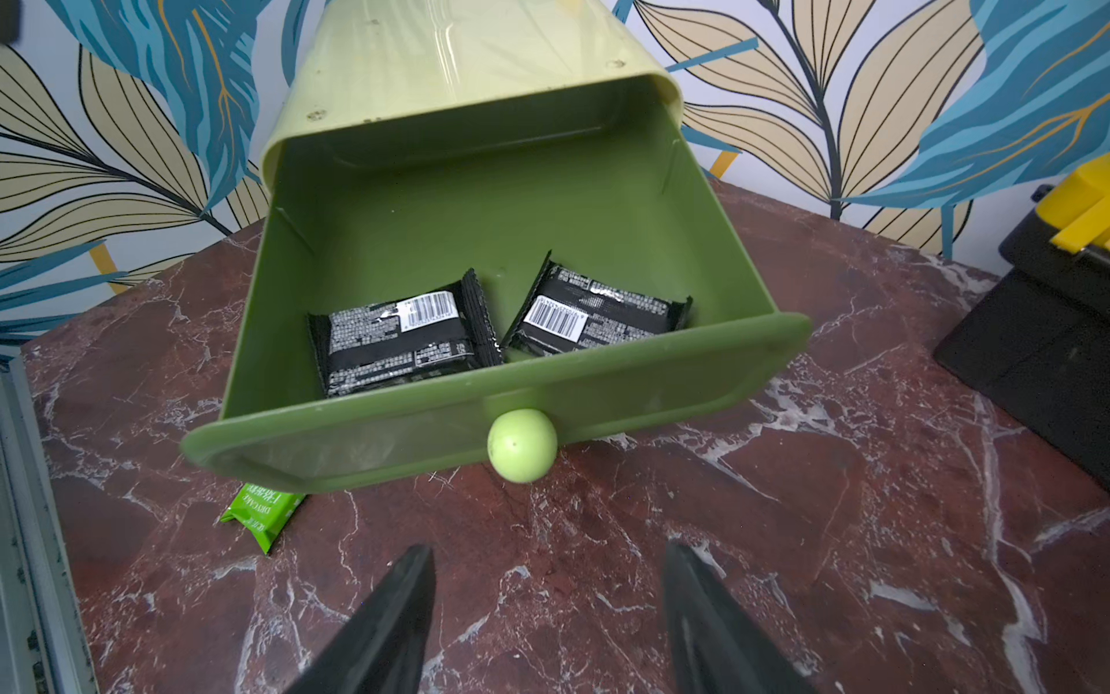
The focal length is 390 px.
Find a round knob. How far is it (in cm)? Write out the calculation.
Position in the image: (521, 444)
Opposite edges: (487, 446), (558, 446)
Size in pixels = 558 − 487 = 71 px
Real size ≈ 2.3 cm
Distance from the camera = focal length × real size ÷ size in pixels = 390 × 2.3 ÷ 71 = 12.6 cm
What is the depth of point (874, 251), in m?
0.418
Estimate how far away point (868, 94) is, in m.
0.388
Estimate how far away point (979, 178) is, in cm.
37.1
